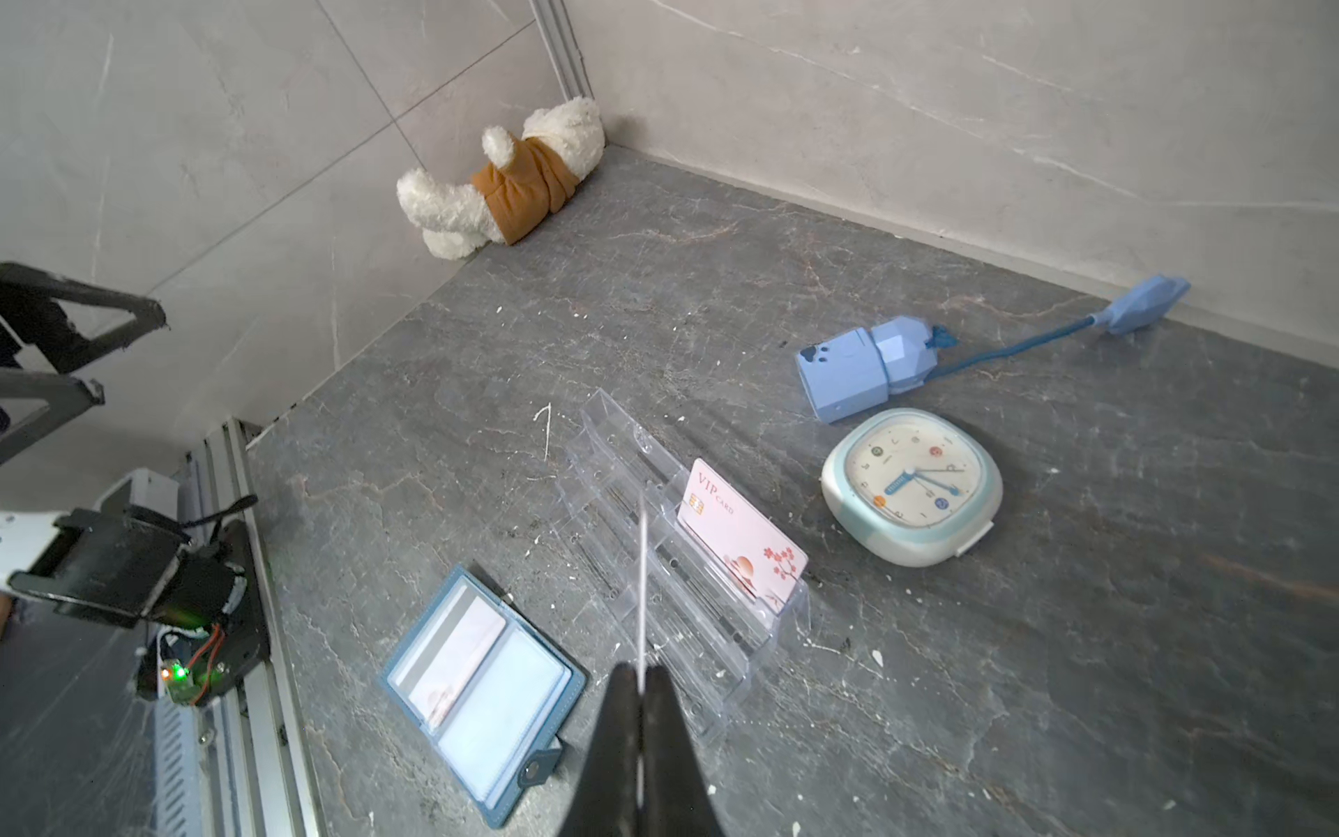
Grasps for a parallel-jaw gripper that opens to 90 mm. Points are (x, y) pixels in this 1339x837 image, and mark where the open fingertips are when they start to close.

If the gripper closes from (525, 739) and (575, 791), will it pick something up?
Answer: Yes

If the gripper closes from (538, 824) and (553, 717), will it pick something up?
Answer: Yes

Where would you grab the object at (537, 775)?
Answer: [[531, 830], [560, 712]]

